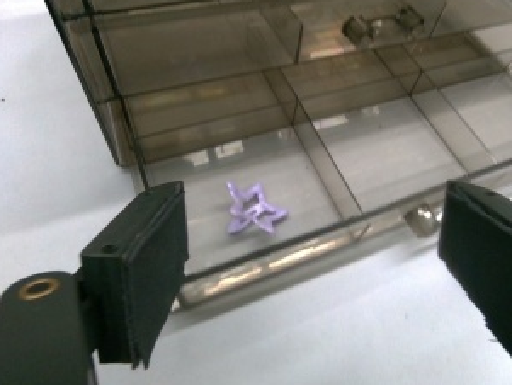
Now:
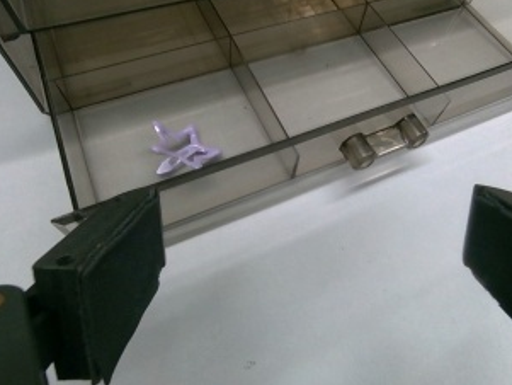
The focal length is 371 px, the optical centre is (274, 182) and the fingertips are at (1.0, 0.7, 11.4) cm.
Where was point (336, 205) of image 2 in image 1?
[398, 270]
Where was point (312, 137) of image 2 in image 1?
[383, 210]
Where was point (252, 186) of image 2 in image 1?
[321, 250]
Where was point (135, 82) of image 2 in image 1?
[203, 138]
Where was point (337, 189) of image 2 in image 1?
[399, 254]
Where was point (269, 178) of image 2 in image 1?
[336, 242]
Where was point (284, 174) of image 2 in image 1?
[350, 239]
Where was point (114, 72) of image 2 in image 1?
[188, 130]
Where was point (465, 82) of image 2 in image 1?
out of view
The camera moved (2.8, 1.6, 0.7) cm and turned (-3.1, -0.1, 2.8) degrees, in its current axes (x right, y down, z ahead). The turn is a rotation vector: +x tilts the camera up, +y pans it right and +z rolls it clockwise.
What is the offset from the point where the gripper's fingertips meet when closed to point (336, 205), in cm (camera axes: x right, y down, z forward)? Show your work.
Same point in image 1: (398, 270)
Lens distortion: small
Corrected for the turn = (398, 270) rotated by (3.1, 0.1, -2.8) degrees = (401, 243)
Parallax in x = 401 - 336 = 65 px
Pixels from centre = 401 - 274 = 127 px
Depth = (focal length * move right - pixels from centre * move ahead) / parallax = (371 * 2.8 - 127 * 0.7) / 65 = (1038.8 - 88.9) / 65 = 949.9 / 65 = 14.6 cm
Right of the camera = (x - centre x) * depth / focal length = (336 - 274) * 14.6 / 371 = 2.4 cm
Down from the camera = (y - centre y) * depth / focal length = (205 - 182) * 14.6 / 371 = 0.9 cm
Offset = (right, down, depth) - fingertips = (2.4, 0.9, 14.6) - (1.0, 0.7, 11.4) = (1.4, 0.2, 3.2) cm
Would the fingertips close on that exact spot? no
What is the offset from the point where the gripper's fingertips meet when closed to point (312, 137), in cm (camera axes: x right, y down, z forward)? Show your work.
Same point in image 1: (383, 210)
Lens distortion: small
Corrected for the turn = (383, 210) rotated by (3.1, 0.1, -2.8) degrees = (384, 185)
Parallax in x = 384 - 312 = 72 px
Pixels from centre = 384 - 274 = 110 px
Depth = (focal length * move right - pixels from centre * move ahead) / parallax = (371 * 2.8 - 110 * 0.7) / 72 = (1038.8 - 77) / 72 = 961.8 / 72 = 13.4 cm
Right of the camera = (x - centre x) * depth / focal length = (312 - 274) * 13.4 / 371 = 1.4 cm
Down from the camera = (y - centre y) * depth / focal length = (137 - 182) * 13.4 / 371 = -1.6 cm
Offset = (right, down, depth) - fingertips = (1.4, -1.6, 13.4) - (1.0, 0.7, 11.4) = (0.4, -2.3, 2.0) cm
Would the fingertips close on that exact spot? no
